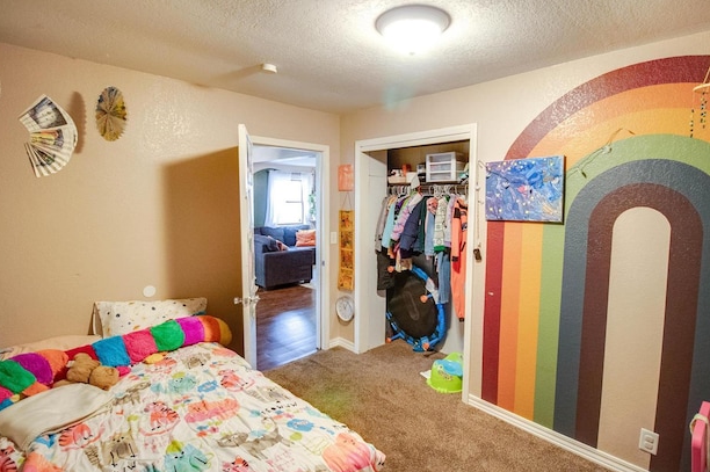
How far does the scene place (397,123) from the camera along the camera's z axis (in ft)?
10.2

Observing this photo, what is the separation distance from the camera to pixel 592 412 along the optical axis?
7.04ft

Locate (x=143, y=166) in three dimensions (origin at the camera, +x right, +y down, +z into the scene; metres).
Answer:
(-1.41, -0.46, 2.49)

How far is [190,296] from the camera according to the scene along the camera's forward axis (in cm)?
276

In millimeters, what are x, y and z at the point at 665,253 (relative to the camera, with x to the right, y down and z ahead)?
(1566, 88, 1867)

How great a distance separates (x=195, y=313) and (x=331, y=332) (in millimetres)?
1476

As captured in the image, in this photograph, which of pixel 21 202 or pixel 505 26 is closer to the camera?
pixel 505 26

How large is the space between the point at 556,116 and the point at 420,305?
2.10m

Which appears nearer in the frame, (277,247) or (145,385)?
(145,385)

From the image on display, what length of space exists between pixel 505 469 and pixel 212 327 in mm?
1969

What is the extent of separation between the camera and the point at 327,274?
11.9ft

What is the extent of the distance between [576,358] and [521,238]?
0.77 meters

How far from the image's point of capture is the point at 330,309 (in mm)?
3692

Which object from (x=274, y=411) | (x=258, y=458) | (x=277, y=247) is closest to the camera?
(x=258, y=458)

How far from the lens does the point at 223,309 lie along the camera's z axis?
293 cm

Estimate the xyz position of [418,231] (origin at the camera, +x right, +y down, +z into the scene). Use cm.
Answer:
(57, -4, 333)

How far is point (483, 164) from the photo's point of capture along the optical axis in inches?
99.8

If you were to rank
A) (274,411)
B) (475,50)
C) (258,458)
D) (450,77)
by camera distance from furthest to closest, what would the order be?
(450,77), (475,50), (274,411), (258,458)

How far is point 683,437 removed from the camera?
1854 mm

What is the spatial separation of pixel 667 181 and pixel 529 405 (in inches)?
60.7

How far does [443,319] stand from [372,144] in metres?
1.77

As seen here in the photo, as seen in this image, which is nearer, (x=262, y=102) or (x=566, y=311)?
(x=566, y=311)

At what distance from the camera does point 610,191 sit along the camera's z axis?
79.4 inches
